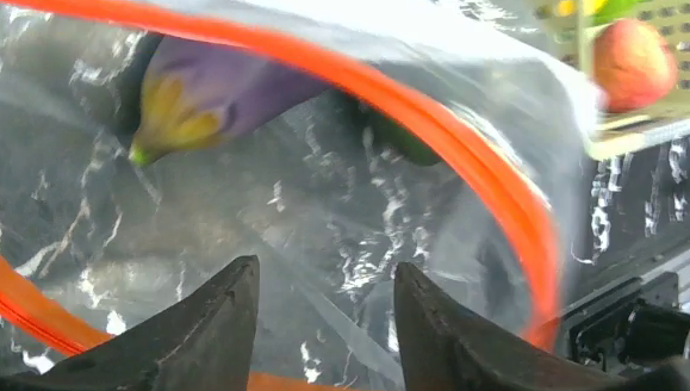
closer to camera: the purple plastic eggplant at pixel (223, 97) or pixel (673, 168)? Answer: The purple plastic eggplant at pixel (223, 97) is the nearer one.
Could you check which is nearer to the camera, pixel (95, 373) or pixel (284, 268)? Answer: Pixel (95, 373) is closest.
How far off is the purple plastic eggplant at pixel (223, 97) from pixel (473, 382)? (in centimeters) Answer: Around 15.9 cm, point to point.
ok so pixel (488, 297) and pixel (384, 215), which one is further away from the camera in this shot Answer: I'd go with pixel (488, 297).
